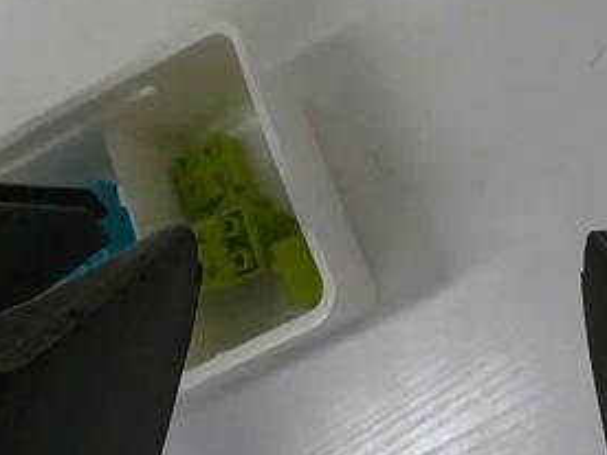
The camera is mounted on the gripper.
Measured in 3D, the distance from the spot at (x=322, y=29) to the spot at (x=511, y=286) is 17.1 cm.
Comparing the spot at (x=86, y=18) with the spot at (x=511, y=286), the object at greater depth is the spot at (x=86, y=18).
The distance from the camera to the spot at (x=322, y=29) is 46.4 cm.
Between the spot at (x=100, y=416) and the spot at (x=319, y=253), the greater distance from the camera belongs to the spot at (x=319, y=253).
